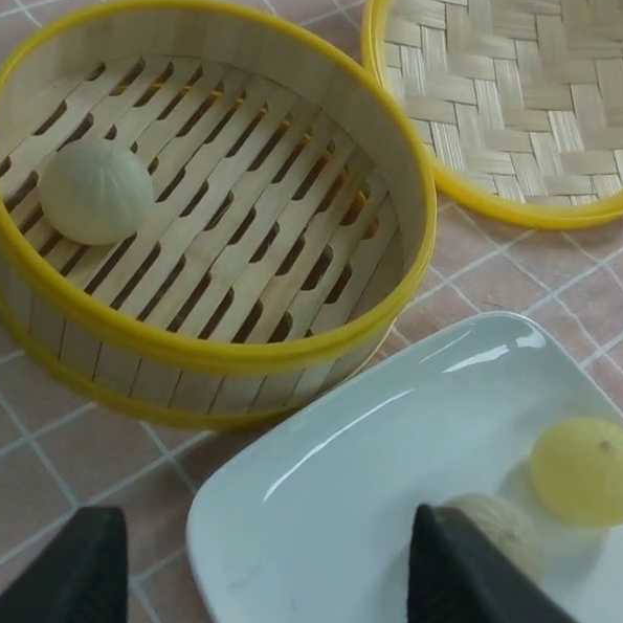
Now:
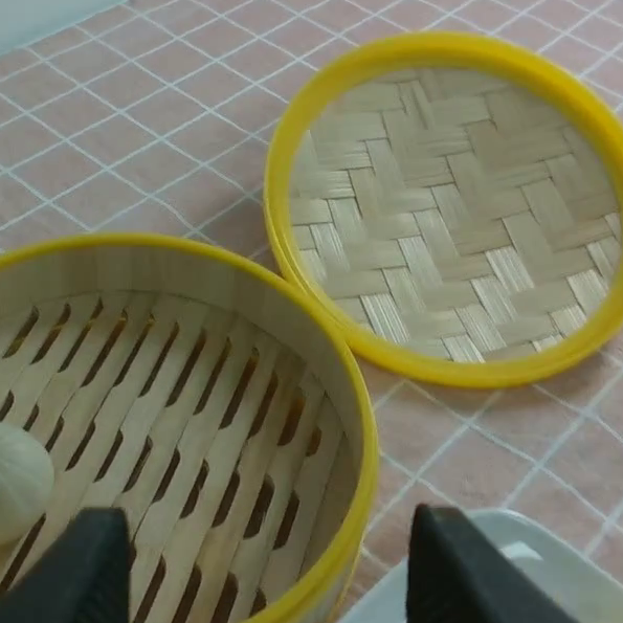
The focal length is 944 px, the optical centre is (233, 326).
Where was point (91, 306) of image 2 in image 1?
[191, 71]
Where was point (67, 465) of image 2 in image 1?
[158, 198]
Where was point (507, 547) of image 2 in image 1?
[515, 351]
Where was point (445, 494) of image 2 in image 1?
[470, 300]
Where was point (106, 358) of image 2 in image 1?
[200, 119]
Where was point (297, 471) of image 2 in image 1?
[354, 249]
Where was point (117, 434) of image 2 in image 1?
[204, 182]
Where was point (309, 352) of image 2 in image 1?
[385, 150]
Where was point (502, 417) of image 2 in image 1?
[529, 251]
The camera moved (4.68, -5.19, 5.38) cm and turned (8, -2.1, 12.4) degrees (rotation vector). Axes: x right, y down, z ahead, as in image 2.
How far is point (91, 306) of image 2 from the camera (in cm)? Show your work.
In image 1: (191, 71)
Lens distortion: small
Without the rotation = (191, 71) rotated by (-8, 2.1, -12.4) degrees = (188, 218)
Shift in x = 188 - 91 = 97 px
Pixels from centre = 188 - 233 = -45 px
Depth = (focal length * move right - pixels from centre * move ahead) / shift = (944 * 4.68 - (-45) * 5.38) / 97 = (4417.92 - (-242.1)) / 97 = 4660.02 / 97 = 48.0 cm
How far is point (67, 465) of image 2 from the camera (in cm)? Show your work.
In image 1: (158, 198)
Lens distortion: small
Without the rotation = (158, 198) rotated by (-8, 2.1, -12.4) degrees = (182, 345)
Shift in y = 345 - 465 = -120 px
Pixels from centre = 345 - 326 = 19 px
Depth = (focal length * move down - pixels from centre * move ahead) / shift = (944 * (-5.19) - 19 * 5.38) / (-120) = (-4899.36 - 102.22) / (-120) = -5001.58 / (-120) = 41.7 cm
